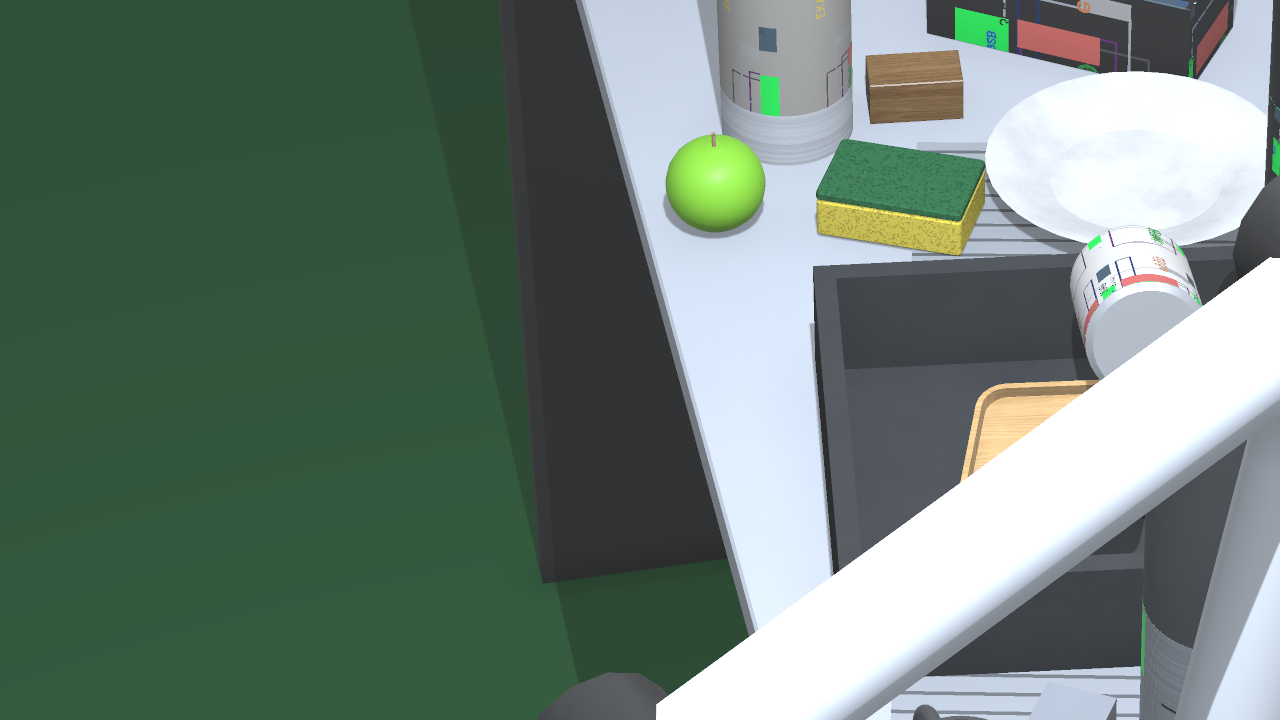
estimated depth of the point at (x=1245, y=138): 10.5 ft
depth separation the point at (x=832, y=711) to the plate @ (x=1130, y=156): 3.1 ft
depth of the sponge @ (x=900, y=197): 10.3 ft
